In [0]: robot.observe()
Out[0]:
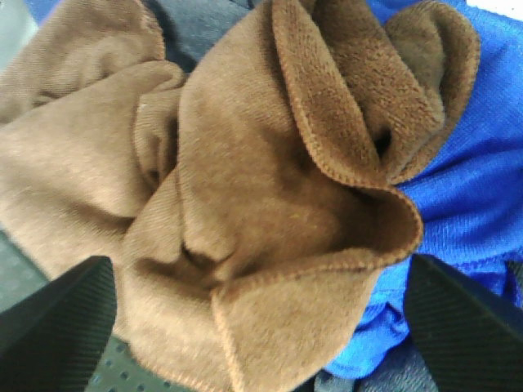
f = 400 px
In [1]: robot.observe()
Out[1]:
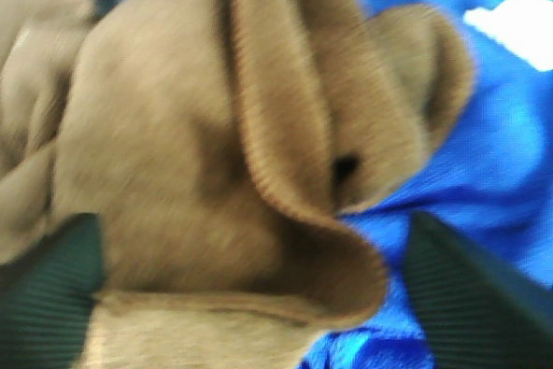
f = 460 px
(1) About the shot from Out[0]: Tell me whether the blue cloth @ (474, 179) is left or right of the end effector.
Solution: right
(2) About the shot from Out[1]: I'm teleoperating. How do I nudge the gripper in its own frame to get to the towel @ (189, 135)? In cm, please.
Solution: left: 1.7, up: 2.5, forward: 1.5
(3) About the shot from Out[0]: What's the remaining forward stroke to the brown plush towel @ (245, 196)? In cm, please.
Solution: 5.1
